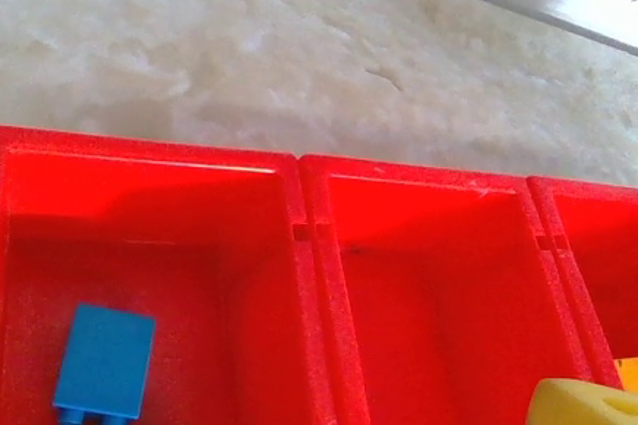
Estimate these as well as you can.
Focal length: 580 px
which one is more distant the blue lego at 104,370 or the red tray at 365,318
The red tray.

Can the hand, opened 0.5 in, get around the blue lego at 104,370? Reply YES or NO.
NO.

